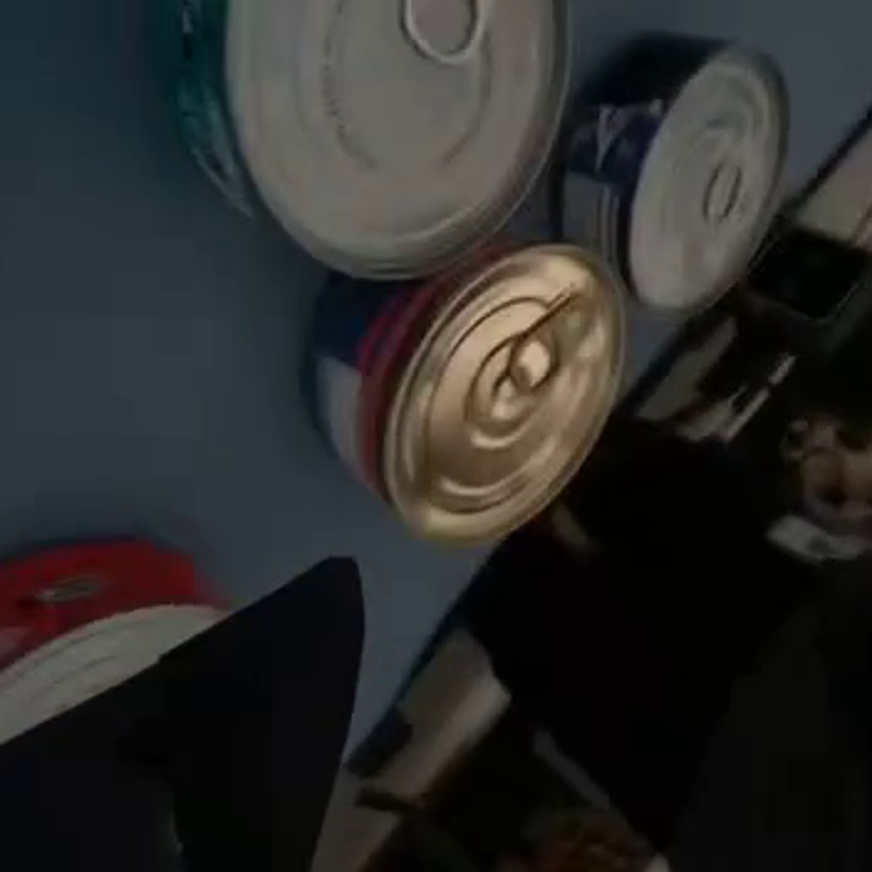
The z-distance from the camera to the tin at (464,370) is 7.8 inches.
Looking down the gripper's axis, the fingertips are behind the blue-and-red labelled can at (672,149) by 6.0 inches.
In the camera picture, the vertical way to aim at the blue-and-red labelled can at (672,149) is up.
Centering the tool tip on the blue-and-red labelled can at (672,149) calls for a sideways translation of 1.4 inches to the right.
To grasp the tin at (464,370), the jaws have to slide left.
